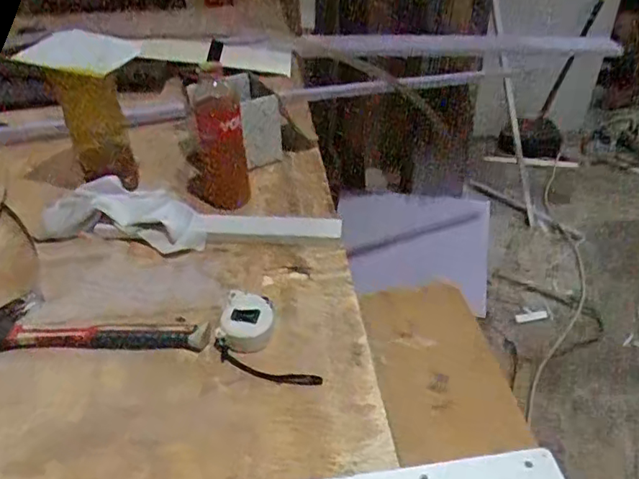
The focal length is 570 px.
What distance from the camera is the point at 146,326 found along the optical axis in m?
0.68

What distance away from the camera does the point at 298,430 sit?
0.58 m

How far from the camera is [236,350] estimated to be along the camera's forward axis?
65.6 cm

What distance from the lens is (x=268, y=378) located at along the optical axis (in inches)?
24.90

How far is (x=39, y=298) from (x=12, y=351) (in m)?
0.08

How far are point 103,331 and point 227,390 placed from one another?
177 millimetres

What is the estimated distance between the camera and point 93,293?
0.77 m

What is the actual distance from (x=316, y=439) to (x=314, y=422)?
0.77 inches

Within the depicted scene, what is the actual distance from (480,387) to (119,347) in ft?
1.36

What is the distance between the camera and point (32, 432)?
605 mm

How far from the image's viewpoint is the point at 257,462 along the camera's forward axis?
552 mm

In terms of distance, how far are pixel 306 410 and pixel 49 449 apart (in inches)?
10.53

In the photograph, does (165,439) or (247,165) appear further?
(247,165)

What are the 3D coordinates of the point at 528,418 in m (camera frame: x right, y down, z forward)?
(0.213, 0.183, 0.583)

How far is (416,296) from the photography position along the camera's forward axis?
2.322ft

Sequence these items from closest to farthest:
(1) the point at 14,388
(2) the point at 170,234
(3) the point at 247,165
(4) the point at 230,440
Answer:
1. (4) the point at 230,440
2. (1) the point at 14,388
3. (2) the point at 170,234
4. (3) the point at 247,165

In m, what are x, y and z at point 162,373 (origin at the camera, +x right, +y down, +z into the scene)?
(-0.175, 0.150, 0.639)

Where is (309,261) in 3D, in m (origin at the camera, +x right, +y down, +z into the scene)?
(-0.013, 0.030, 0.791)

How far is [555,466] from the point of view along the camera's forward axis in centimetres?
52.2

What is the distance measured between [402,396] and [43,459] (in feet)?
1.24

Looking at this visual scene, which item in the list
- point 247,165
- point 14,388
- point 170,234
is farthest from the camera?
point 247,165

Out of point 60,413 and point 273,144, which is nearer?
point 60,413
